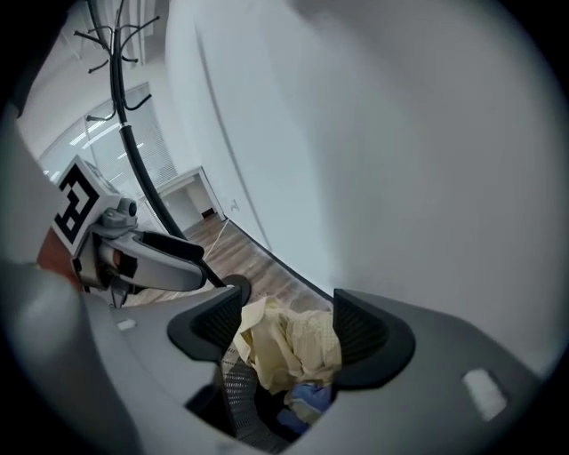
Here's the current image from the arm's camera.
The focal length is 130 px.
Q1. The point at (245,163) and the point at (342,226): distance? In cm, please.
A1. 43.5

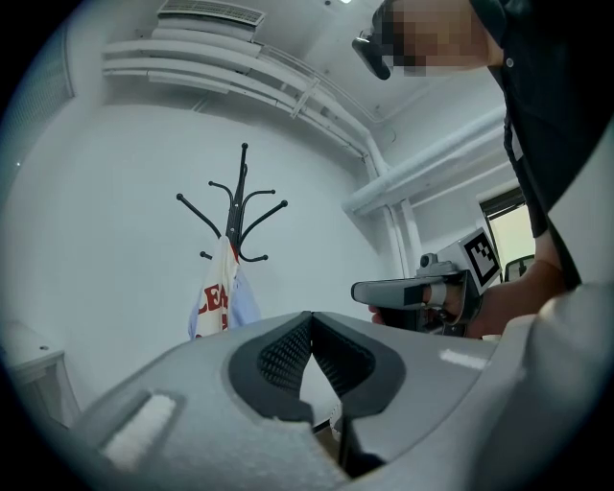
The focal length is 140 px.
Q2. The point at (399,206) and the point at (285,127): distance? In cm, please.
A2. 150.2

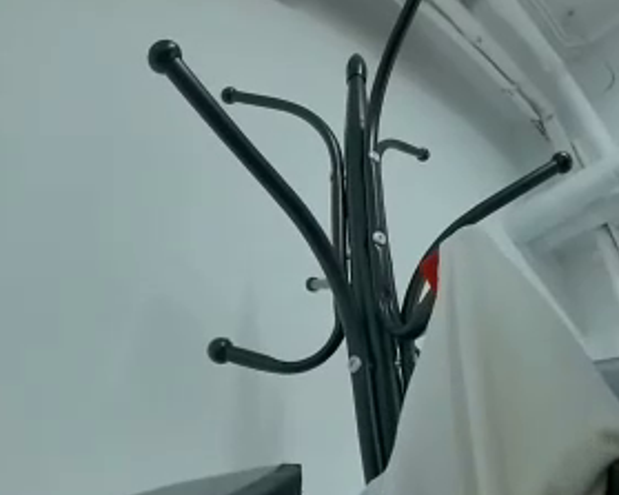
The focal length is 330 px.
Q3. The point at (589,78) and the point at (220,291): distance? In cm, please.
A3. 201.4

